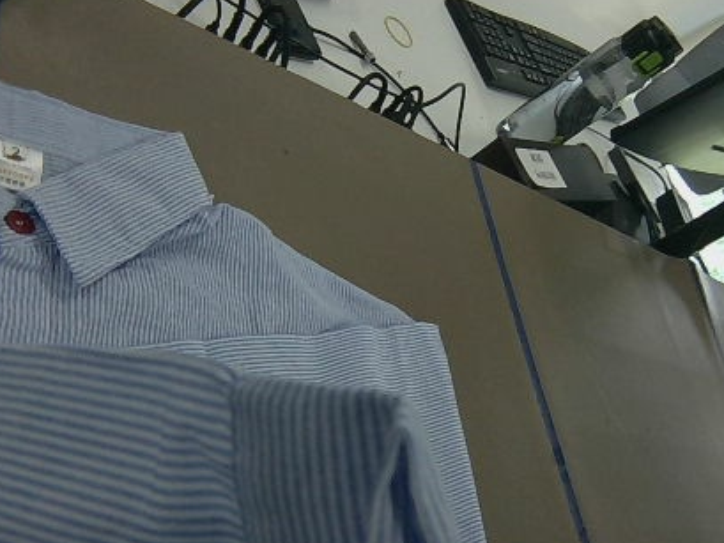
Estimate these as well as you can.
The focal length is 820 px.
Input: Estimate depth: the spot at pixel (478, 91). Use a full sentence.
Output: The spot at pixel (478, 91) lies at roughly 1.049 meters from the camera.
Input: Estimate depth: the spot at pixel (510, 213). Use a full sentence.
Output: The spot at pixel (510, 213) lies at roughly 0.712 meters from the camera.
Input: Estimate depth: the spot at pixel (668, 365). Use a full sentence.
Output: The spot at pixel (668, 365) lies at roughly 0.792 meters from the camera.
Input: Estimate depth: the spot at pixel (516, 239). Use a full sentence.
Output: The spot at pixel (516, 239) lies at roughly 0.696 meters from the camera.
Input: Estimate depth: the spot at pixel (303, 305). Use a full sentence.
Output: The spot at pixel (303, 305) lies at roughly 0.471 meters from the camera.
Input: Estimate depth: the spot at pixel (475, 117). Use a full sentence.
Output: The spot at pixel (475, 117) lies at roughly 1.001 meters from the camera.
